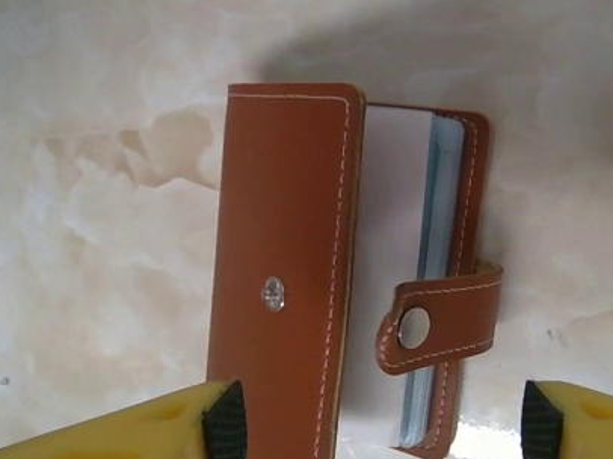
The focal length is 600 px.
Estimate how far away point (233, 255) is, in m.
0.162
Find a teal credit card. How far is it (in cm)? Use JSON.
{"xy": [446, 153], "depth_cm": 15.7}
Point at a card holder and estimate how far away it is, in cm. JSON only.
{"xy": [295, 135], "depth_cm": 14.1}
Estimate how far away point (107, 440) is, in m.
0.071
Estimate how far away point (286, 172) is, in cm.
14.4
